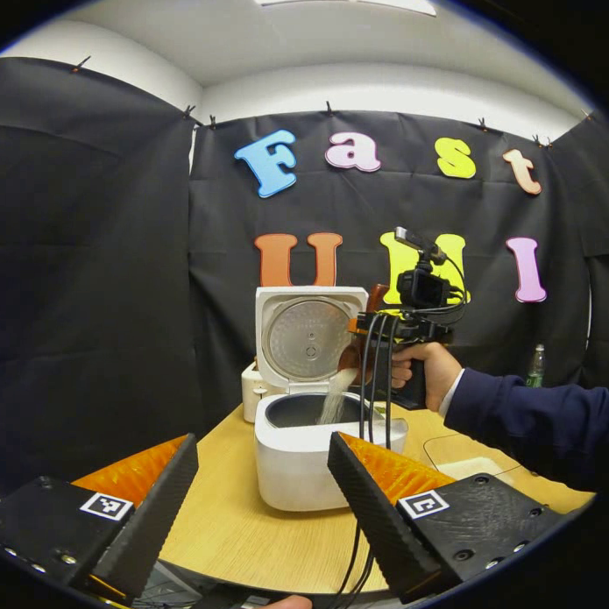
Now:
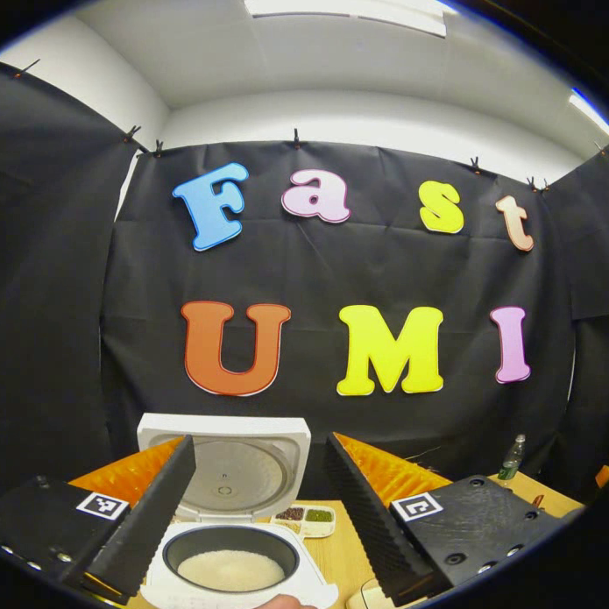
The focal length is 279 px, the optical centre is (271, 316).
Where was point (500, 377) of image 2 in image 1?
[520, 296]
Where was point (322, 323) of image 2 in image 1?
[367, 246]
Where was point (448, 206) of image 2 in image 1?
[461, 157]
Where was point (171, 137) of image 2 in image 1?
[216, 110]
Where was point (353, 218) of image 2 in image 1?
[384, 168]
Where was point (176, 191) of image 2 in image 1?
[237, 154]
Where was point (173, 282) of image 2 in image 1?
[245, 222]
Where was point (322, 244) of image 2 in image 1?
[361, 188]
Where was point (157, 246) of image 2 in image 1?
[228, 197]
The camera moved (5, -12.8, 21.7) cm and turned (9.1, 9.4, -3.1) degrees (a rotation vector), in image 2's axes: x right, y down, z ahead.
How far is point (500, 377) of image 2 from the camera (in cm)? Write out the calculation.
Match in image 1: (520, 296)
Lens distortion: too large to triangulate
Depth ≈ 64.2 cm
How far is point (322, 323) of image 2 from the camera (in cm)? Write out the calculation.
Match in image 1: (367, 246)
Lens distortion: too large to triangulate
Depth ≈ 75.9 cm
